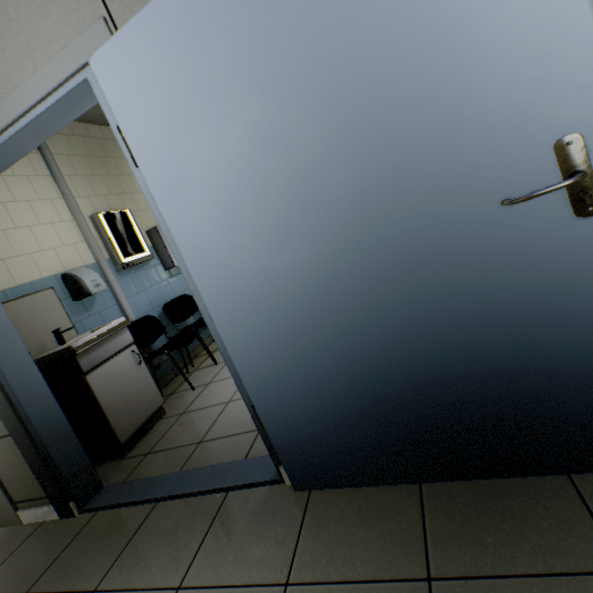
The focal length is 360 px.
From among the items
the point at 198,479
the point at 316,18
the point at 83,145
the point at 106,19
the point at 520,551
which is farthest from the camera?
the point at 83,145

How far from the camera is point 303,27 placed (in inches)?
42.0

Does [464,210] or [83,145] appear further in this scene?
[83,145]

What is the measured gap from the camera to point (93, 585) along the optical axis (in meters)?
1.73

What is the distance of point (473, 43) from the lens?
962mm

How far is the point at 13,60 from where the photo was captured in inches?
59.2

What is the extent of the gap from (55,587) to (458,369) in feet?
7.13

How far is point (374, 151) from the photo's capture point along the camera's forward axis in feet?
3.70

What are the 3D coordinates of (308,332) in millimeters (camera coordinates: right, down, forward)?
(43, 135, 1424)

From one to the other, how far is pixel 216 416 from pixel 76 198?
2.88 metres

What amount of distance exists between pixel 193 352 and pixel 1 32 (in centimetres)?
388

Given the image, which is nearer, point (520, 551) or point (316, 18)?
point (316, 18)

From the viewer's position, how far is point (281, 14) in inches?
42.2

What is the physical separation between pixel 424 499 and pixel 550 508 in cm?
40

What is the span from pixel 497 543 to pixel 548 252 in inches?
35.9

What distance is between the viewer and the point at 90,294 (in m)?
3.43

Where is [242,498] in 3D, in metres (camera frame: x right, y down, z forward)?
(-0.28, 1.01, 1.88)

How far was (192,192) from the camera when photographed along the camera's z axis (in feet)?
4.51

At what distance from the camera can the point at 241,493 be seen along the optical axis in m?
1.92

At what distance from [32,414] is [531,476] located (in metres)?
2.63

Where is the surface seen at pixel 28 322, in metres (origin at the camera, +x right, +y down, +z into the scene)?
(-2.28, 0.21, 3.00)

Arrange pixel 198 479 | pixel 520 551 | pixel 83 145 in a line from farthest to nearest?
pixel 83 145 → pixel 198 479 → pixel 520 551

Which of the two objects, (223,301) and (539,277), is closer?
(539,277)
